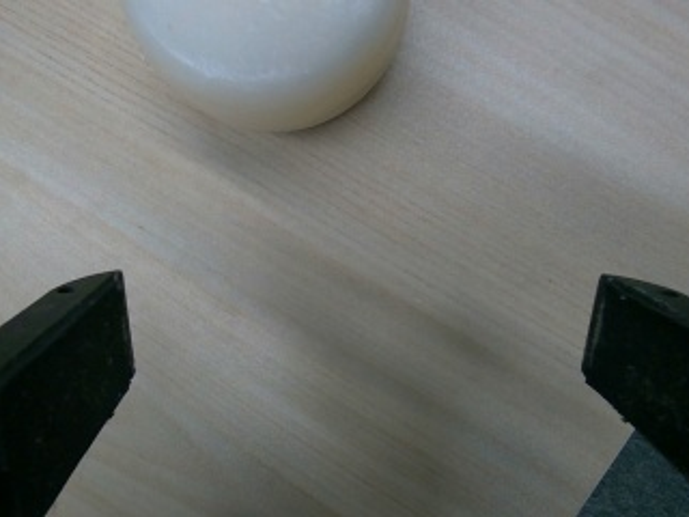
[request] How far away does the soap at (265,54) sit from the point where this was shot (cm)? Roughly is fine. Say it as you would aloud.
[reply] nine centimetres
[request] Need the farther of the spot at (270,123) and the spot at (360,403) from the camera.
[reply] the spot at (360,403)
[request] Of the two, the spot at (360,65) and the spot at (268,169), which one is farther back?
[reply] the spot at (268,169)
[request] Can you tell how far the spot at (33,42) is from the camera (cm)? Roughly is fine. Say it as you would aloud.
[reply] thirteen centimetres
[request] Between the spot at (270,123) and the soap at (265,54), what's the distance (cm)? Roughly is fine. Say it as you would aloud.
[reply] two centimetres
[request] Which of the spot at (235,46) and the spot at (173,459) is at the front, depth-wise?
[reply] the spot at (235,46)
